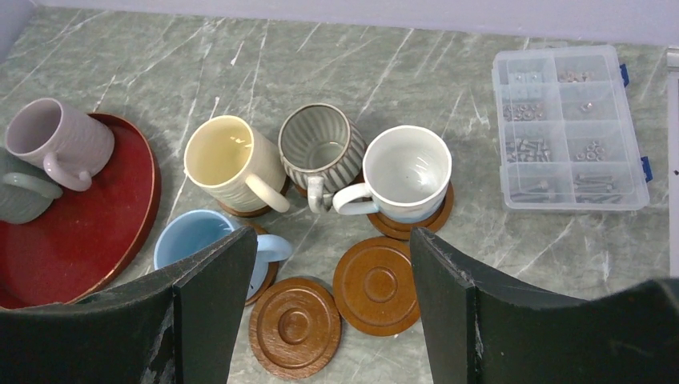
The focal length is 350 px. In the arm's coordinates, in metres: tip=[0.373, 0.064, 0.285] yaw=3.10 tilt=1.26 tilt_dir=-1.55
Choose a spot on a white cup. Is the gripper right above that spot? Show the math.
White cup: pixel (408, 159)
Going straight down, the gripper lands at: (386, 293)
Gap right in the image ≈ 0.036 m
Gap up in the image ≈ 0.147 m
Image right, in the arm's axes = (cos(yaw), sin(yaw)) = (cos(3.10), sin(3.10)) = (-0.999, 0.042)
Image up, in the arm's axes = (-sin(yaw), cos(yaw)) = (-0.042, -0.999)
Move = gap right × image right + gap up × image up = 0.036 × (-0.999, 0.042) + 0.147 × (-0.042, -0.999) = (-0.042, -0.145) m
Target = tip + move = (0.373, 0.064) + (-0.042, -0.145) = (0.331, -0.081) m
Distance to move = √((-0.042)² + (-0.145)²) = 0.151 m
Lined up (within 0.02 m)? 0.151 ≥ 0.02, so no
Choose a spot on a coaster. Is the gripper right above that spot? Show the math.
Coaster: pixel (373, 284)
Going straight down, the gripper lands at: (386, 293)
Gap right in the image ≈ -0.014 m
Gap up in the image ≈ 0.009 m
Image right, in the arm's axes = (cos(yaw), sin(yaw)) = (cos(3.10), sin(3.10)) = (-0.999, 0.042)
Image up, in the arm's axes = (-sin(yaw), cos(yaw)) = (-0.042, -0.999)
Move = gap right × image right + gap up × image up = -0.014 × (-0.999, 0.042) + 0.009 × (-0.042, -0.999) = (0.014, -0.010) m
Target = tip + move = (0.373, 0.064) + (0.014, -0.010) = (0.387, 0.054) m
Distance to move = √(0.014² + (-0.010)²) = 0.017 m
Lined up (within 0.02 m)? 0.017 < 0.02, so yes
